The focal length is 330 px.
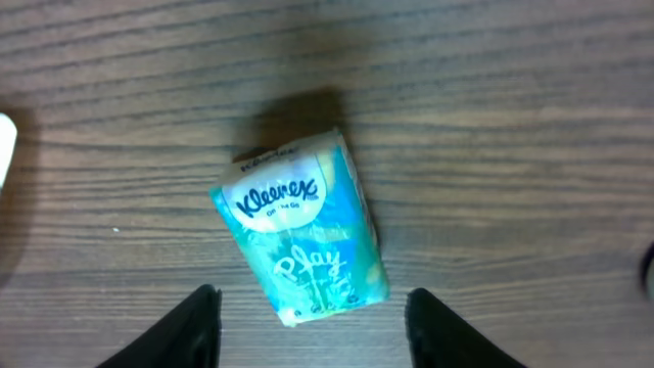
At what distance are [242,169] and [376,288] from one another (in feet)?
0.238

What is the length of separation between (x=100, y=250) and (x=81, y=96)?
7.7 centimetres

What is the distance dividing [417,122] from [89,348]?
221 mm

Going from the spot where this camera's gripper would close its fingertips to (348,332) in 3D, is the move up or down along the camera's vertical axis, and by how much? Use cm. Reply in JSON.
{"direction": "down", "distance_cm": 4.9}

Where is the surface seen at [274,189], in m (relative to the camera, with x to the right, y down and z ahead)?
(-0.018, 0.003, 0.118)

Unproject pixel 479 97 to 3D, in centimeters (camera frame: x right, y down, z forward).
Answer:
(6.3, -3.4, 13.3)

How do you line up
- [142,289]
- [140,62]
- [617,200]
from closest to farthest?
1. [140,62]
2. [617,200]
3. [142,289]

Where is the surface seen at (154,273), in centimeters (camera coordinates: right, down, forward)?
(-8.7, 4.7, 17.0)

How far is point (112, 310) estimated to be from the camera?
7.09 inches

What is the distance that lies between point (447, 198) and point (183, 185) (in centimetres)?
12.0

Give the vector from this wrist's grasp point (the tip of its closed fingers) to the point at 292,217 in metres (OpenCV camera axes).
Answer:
(-0.011, -0.022, 0.027)

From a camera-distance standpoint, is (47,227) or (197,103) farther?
(47,227)

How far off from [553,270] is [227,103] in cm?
17.6

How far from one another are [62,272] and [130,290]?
0.114 feet

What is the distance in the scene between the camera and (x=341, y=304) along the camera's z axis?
0.136m

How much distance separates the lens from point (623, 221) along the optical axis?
15.5 centimetres

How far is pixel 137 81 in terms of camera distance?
13.2 centimetres

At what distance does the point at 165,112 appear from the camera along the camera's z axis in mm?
137

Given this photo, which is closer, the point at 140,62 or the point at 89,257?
the point at 140,62

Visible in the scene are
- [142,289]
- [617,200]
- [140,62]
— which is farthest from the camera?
[142,289]

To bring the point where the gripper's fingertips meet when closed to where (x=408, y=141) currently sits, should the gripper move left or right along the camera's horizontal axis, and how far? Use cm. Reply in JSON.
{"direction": "right", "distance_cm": 3.6}

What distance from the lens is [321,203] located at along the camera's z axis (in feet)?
0.393

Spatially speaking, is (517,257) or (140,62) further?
(517,257)

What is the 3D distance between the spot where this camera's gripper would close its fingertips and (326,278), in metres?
0.036

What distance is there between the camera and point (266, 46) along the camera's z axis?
12.6 centimetres

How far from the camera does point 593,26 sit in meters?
0.122

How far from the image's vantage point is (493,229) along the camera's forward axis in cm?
15.7
